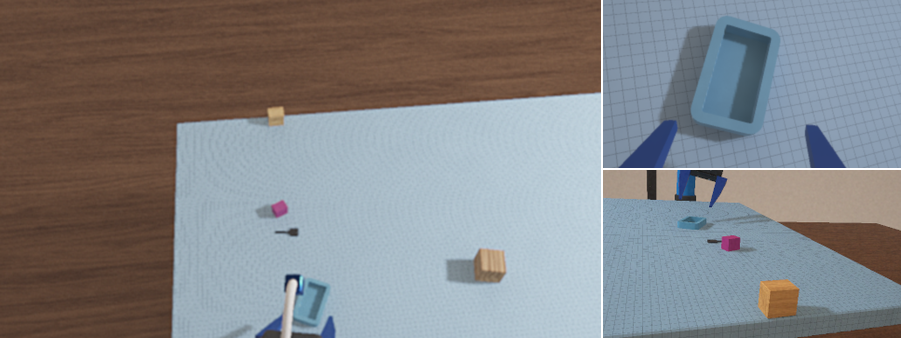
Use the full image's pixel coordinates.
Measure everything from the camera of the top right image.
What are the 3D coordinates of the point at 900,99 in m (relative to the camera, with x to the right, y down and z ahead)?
(0.141, 0.015, 0.252)

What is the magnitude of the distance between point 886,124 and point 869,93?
1.23 inches

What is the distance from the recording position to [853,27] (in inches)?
10.41

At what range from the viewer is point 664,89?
21.7cm

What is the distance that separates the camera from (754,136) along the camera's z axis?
219 millimetres

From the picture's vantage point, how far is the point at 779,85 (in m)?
0.234

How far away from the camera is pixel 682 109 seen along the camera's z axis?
215 millimetres

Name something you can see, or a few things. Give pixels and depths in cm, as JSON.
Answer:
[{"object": "tray", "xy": [736, 77], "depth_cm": 22.6}]

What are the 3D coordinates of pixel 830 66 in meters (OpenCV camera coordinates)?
(0.073, -0.016, 0.248)

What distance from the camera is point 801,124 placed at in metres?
0.228

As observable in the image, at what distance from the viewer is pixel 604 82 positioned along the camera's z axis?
0.690 ft

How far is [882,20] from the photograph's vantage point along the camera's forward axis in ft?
0.896
